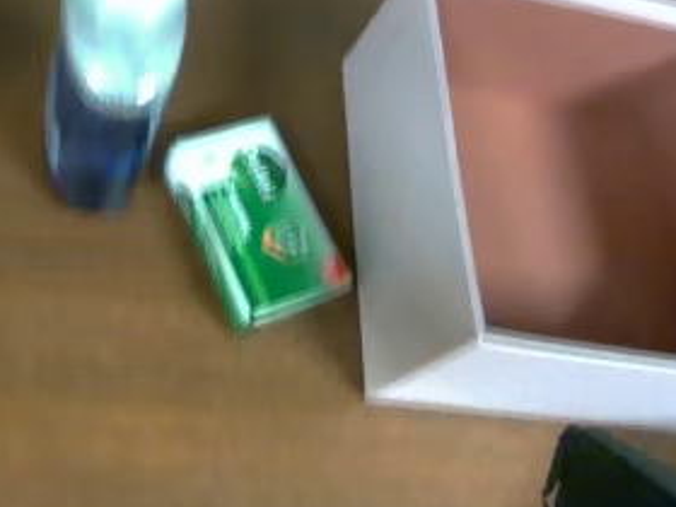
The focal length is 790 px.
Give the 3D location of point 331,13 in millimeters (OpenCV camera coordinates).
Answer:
(-4, -139, 455)

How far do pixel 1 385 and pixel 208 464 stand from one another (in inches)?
3.55

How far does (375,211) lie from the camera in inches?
14.87

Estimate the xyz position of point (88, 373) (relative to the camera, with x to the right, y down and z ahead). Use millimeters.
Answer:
(-103, 50, 316)

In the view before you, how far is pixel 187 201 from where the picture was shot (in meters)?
0.351

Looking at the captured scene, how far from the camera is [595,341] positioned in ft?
1.395

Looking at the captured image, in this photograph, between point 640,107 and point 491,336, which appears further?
point 640,107

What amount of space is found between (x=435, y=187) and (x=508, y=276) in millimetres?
108

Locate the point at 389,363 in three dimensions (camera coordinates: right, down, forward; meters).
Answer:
(0.020, 0.046, 0.347)

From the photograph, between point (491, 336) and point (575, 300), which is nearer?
point (491, 336)

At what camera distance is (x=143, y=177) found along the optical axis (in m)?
0.363

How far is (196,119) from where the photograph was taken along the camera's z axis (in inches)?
15.27

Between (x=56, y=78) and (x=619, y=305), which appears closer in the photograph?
(x=56, y=78)

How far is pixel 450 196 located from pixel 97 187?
146mm

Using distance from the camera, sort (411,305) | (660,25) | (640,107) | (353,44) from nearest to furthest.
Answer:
(411,305) < (660,25) < (353,44) < (640,107)

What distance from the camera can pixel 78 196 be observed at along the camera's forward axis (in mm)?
332

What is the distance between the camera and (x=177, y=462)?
1.042 feet

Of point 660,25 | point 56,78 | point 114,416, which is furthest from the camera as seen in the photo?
point 660,25

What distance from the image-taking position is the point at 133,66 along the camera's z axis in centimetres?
26.6

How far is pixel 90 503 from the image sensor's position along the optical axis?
0.975ft

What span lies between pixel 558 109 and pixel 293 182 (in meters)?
0.199

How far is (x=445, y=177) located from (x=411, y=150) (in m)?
0.034

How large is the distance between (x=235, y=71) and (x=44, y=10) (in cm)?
10.5
